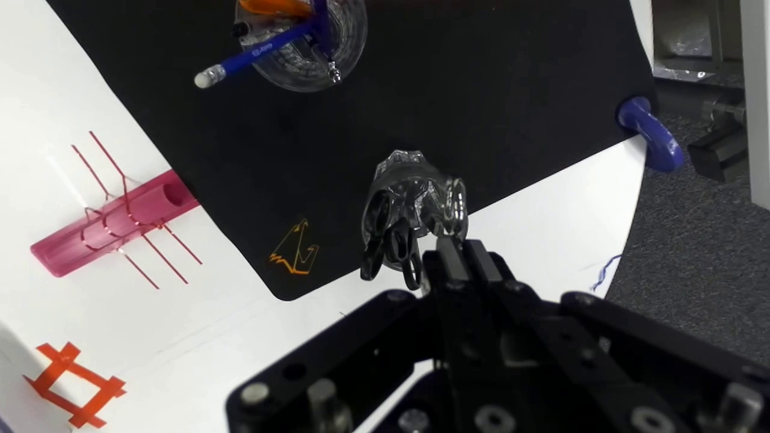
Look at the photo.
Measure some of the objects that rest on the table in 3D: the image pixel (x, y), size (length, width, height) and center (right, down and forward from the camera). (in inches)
- pink plastic tube: [146, 208], [7.2, 1.6, 1.0], [-11.0, 0.4, 16.2] in

